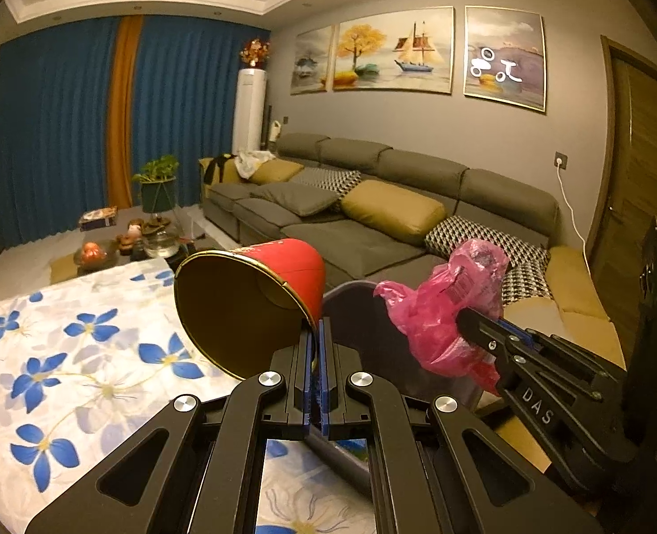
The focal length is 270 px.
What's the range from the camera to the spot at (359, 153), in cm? 192.9 centimetres.
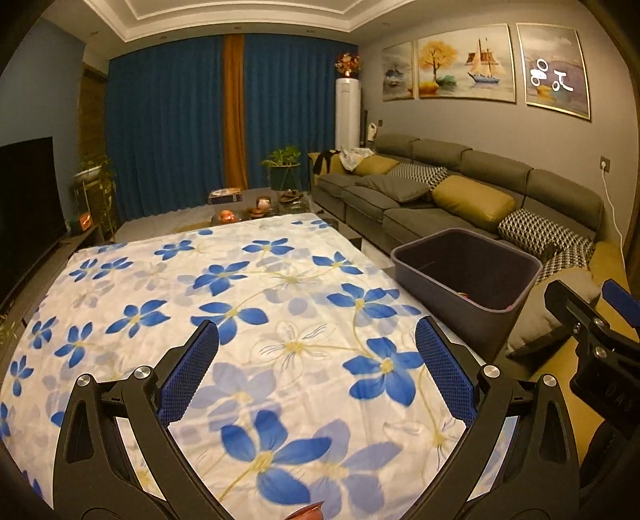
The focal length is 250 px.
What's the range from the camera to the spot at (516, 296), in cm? 35.2 centimetres.
